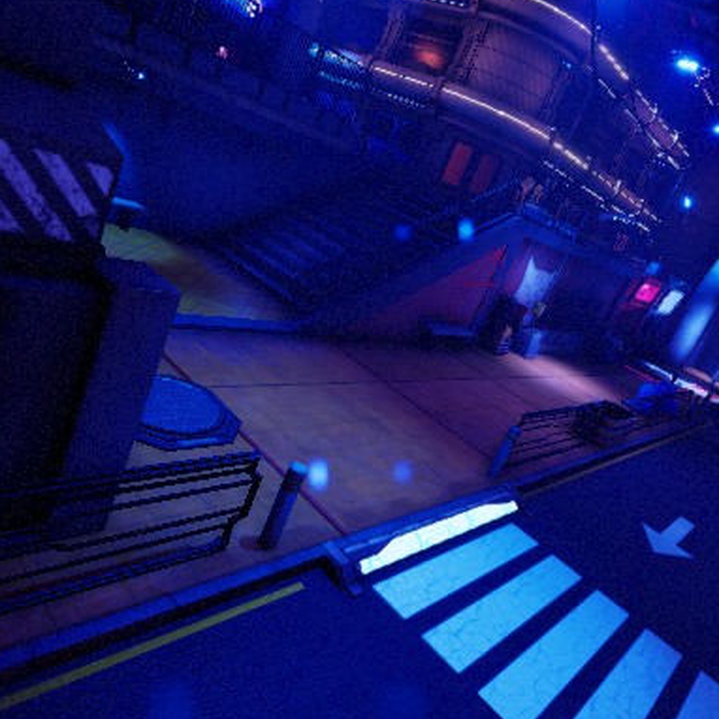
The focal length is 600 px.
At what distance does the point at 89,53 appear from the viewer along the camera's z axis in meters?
14.5

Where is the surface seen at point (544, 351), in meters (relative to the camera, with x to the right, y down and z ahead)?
(7.82, -0.41, 24.63)

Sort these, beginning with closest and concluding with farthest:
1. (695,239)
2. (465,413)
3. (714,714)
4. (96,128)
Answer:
(96,128)
(714,714)
(465,413)
(695,239)

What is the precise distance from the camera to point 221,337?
12.6 meters

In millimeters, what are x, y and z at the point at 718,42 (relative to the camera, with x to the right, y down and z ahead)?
(7516, -6646, 11784)

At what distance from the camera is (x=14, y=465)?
18.4 feet

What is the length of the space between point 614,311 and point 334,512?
2519 cm

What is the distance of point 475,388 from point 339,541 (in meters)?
9.22

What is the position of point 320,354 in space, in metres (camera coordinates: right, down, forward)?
(-0.83, -0.15, 14.00)

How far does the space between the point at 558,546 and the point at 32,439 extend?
819 centimetres

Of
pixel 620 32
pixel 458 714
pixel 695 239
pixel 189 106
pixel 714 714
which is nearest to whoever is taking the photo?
pixel 458 714

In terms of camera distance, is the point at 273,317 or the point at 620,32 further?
the point at 620,32

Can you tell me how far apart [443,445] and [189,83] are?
12.0 meters

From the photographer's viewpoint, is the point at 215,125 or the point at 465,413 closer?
the point at 465,413

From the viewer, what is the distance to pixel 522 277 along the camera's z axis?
2154 cm

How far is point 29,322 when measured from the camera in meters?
5.05

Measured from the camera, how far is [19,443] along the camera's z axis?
18.2ft

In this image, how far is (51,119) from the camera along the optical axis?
4916 millimetres

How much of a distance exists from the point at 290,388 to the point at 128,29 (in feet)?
33.6

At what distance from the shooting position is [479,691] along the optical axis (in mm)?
6587

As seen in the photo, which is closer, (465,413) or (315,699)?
(315,699)

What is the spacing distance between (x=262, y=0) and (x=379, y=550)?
22811 mm

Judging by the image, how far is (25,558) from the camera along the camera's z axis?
230 inches
